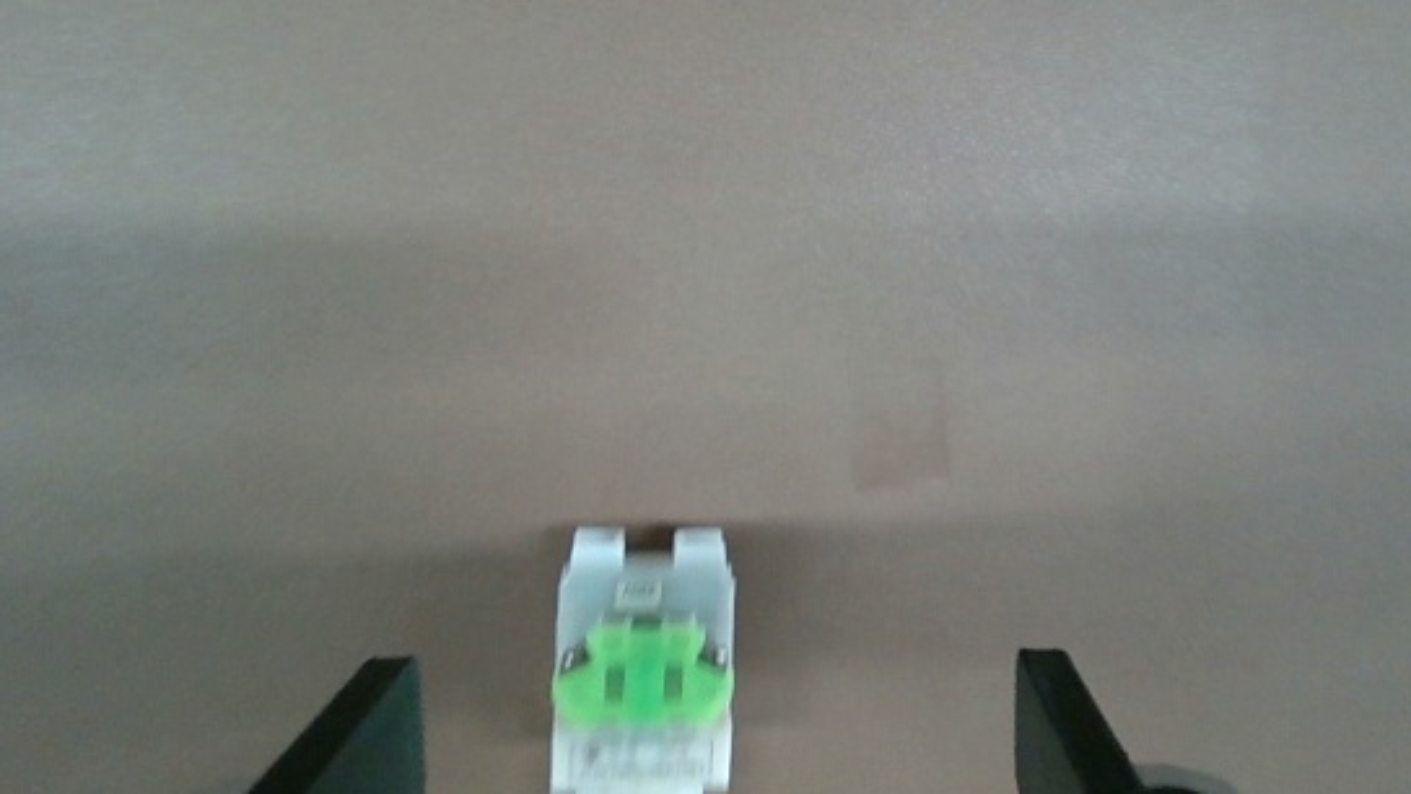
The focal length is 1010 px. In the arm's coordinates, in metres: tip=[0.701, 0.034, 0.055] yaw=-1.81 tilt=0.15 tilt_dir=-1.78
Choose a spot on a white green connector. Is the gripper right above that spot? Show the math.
White green connector: at (636, 699)
Where the gripper would land: (704, 567)
Offset right in the picture: about -0.015 m
Offset up in the picture: about -0.023 m
Picture right, in the arm's axes = (cos(yaw), sin(yaw)) = (cos(-1.81), sin(-1.81)) = (-0.237, -0.972)
Picture up, in the arm's axes = (-sin(yaw), cos(yaw)) = (0.972, -0.237)
Move = offset right * picture right + offset up * picture up = -0.015 * (-0.237, -0.972) + (-0.023) * (0.972, -0.237) = (-0.019, 0.020) m
Goal = tip + move = (0.701, 0.034) + (-0.019, 0.020) = (0.682, 0.054) m
Distance to move = sqrt((-0.019)^2 + 0.020^2) = 0.028 m
Lined up (within 0.02 m)? 0.028 >= 0.02, so no
